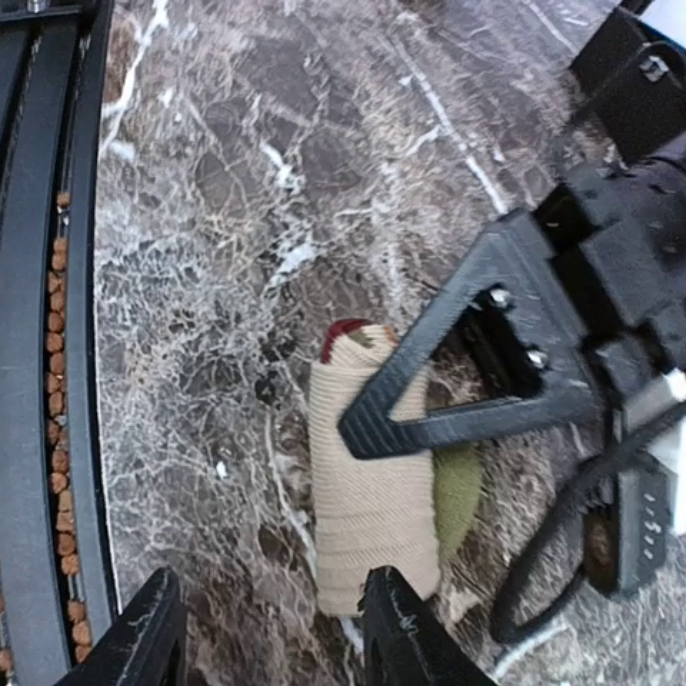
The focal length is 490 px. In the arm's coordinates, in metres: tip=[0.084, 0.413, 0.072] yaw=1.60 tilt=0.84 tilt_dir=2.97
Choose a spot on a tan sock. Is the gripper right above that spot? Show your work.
Tan sock: pixel (365, 500)
Where the gripper would land: (234, 566)
Gap right in the image ≈ 0.038 m
Gap up in the image ≈ 0.022 m
Image right, in the arm's axes = (cos(yaw), sin(yaw)) = (cos(1.60), sin(1.60)) = (-0.029, 1.000)
Image up, in the arm's axes = (-sin(yaw), cos(yaw)) = (-1.000, -0.029)
Move = gap right × image right + gap up × image up = 0.038 × (-0.029, 1.000) + 0.022 × (-1.000, -0.029) = (-0.023, 0.037) m
Goal = tip + move = (0.084, 0.413) + (-0.023, 0.037) = (0.061, 0.450) m
Distance to move = √((-0.023)² + 0.037²) = 0.044 m
Lined up (within 0.02 m)? 0.044 ≥ 0.02, so no
